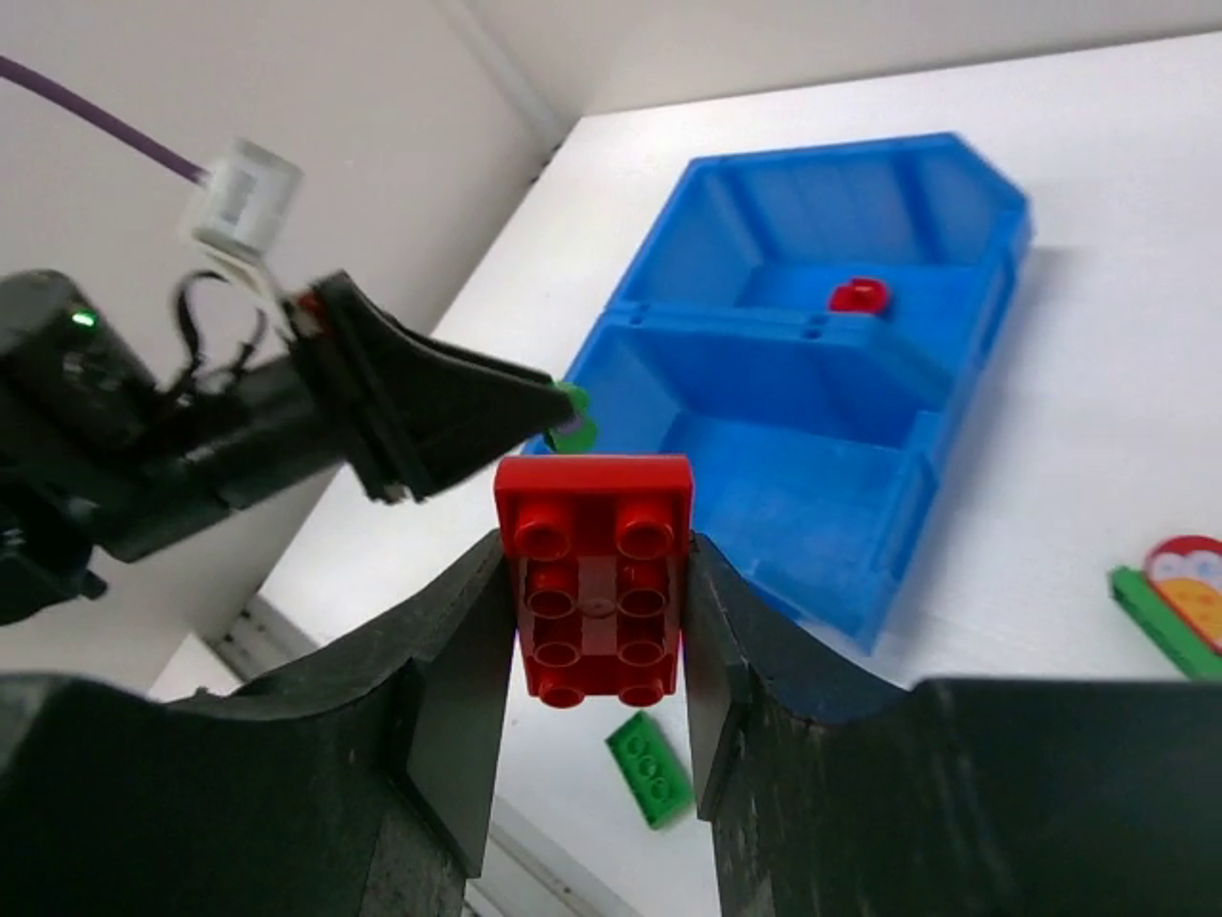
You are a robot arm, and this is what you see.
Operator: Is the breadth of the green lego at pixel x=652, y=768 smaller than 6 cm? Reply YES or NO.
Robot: YES
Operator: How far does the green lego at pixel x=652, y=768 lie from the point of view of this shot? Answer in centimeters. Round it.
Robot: 45 cm.
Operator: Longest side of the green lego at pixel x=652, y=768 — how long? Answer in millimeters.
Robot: It's 64 mm long.
